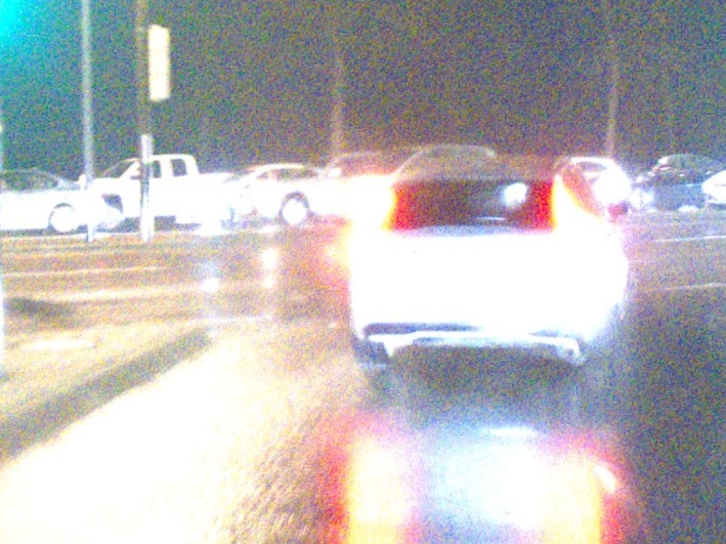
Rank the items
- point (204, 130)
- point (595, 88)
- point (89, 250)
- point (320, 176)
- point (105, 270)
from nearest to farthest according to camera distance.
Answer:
point (105, 270), point (89, 250), point (320, 176), point (595, 88), point (204, 130)

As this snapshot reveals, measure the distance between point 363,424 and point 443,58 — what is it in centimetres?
5248

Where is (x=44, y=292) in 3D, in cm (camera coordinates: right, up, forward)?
(-365, -22, 1807)

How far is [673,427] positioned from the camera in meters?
9.12

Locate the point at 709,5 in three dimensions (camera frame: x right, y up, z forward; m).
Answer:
(14.08, 10.34, 64.02)

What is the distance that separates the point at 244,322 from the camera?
14479 millimetres

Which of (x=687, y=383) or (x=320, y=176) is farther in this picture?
(x=320, y=176)

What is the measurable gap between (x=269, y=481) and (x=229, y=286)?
10.4 metres

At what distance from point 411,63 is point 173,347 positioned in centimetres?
5140

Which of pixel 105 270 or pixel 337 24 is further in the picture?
pixel 337 24

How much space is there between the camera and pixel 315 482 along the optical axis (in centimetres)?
761

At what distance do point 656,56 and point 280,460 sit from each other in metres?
46.0

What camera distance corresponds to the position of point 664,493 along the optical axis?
7484mm

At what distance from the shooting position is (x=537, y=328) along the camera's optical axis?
393 inches

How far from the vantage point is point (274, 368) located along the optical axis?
11.3 meters

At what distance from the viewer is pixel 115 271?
20.8 meters

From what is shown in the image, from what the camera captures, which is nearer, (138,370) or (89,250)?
(138,370)

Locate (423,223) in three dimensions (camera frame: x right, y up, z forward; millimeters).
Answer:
(386, 300, 10163)

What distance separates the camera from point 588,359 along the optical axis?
10.3 meters

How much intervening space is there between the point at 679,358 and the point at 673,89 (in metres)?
54.0

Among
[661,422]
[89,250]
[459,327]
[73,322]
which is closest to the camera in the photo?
[661,422]

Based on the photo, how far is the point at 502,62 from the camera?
5870 cm

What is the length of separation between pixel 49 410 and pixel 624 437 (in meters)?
3.21
